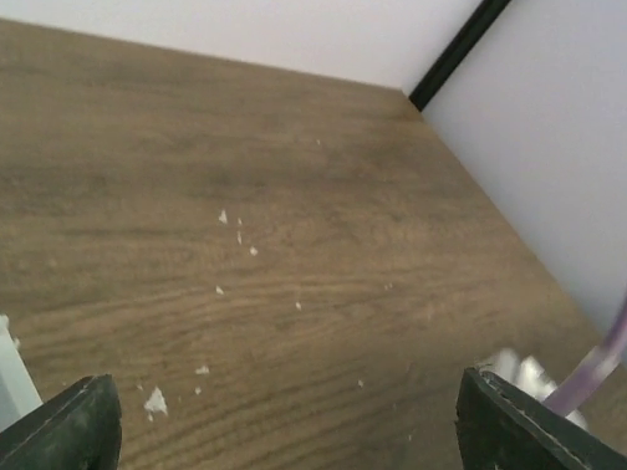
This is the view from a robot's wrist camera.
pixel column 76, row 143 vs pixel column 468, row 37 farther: pixel column 468, row 37
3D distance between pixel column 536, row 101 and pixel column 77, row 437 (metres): 0.849
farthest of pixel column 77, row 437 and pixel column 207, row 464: pixel column 207, row 464
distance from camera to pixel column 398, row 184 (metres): 0.680
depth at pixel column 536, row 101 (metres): 0.787
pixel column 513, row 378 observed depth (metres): 0.233
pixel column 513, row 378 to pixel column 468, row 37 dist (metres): 0.760
